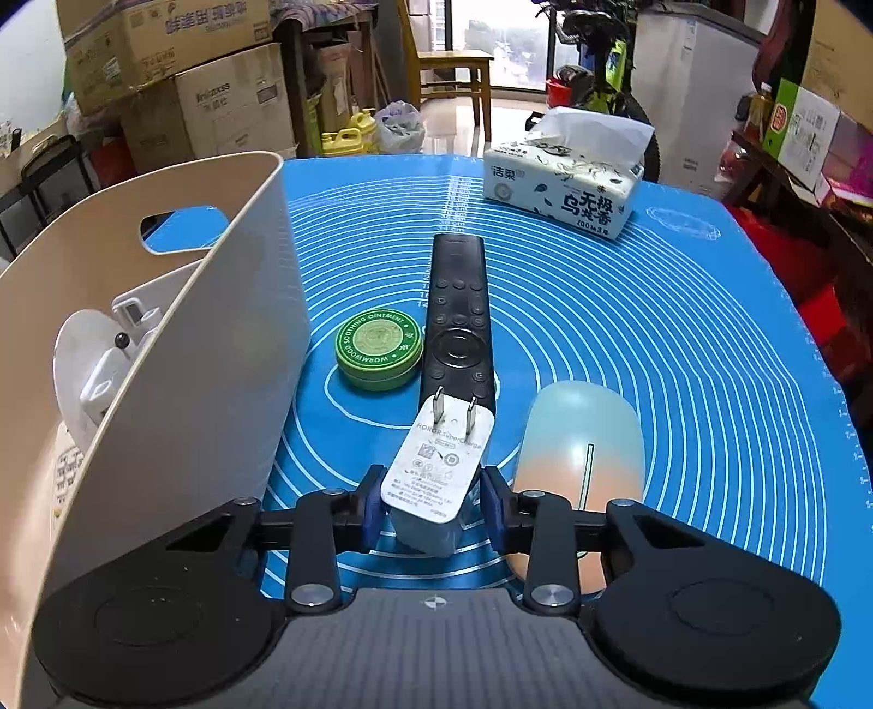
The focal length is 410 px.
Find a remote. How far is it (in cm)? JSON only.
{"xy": [459, 360], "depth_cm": 21.6}
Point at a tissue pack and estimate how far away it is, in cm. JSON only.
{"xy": [538, 175], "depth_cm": 30.9}
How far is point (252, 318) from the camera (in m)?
0.15
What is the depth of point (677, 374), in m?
0.22
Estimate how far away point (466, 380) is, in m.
0.21
